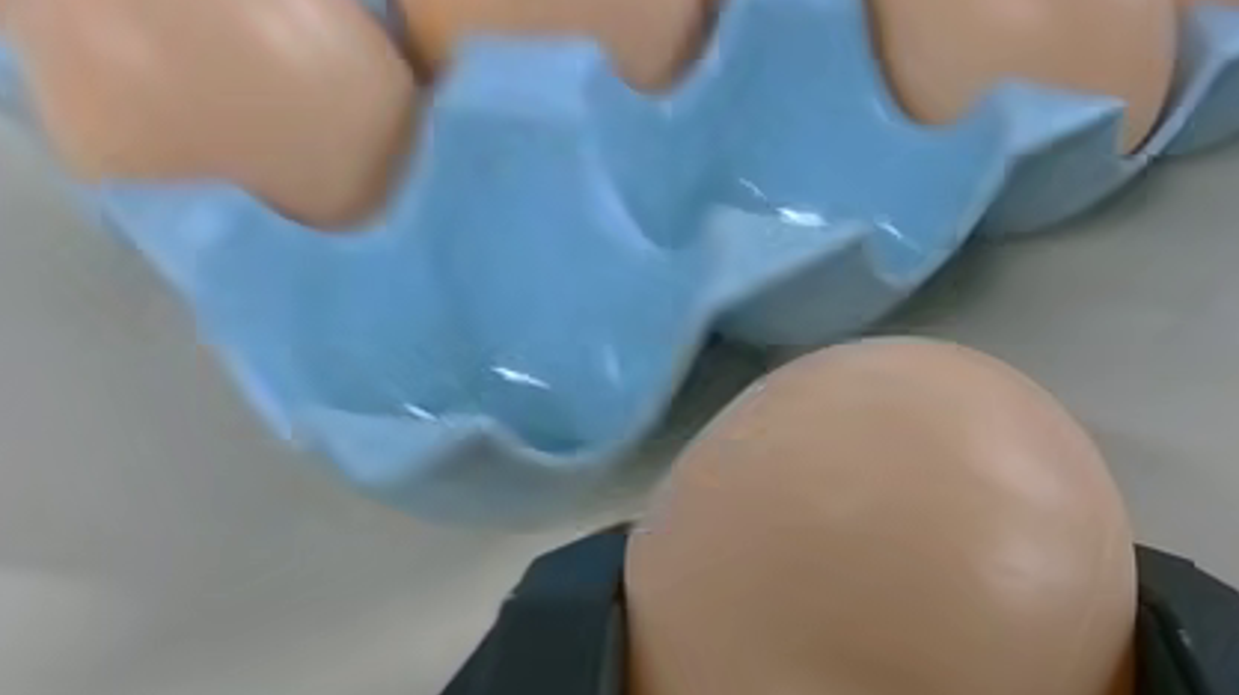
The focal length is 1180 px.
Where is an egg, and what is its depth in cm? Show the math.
Pixel: (880, 577)
Opposite edges: (631, 650), (1130, 650)
Apparent size = 1130 − 631 = 499 px
Real size ≈ 3.4 cm
Distance = focal length × real size ÷ apparent size = 1180 × 3.4 ÷ 499 = 8.0 cm
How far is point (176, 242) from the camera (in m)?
0.124
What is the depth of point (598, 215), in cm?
14.9
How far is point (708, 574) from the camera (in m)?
0.078
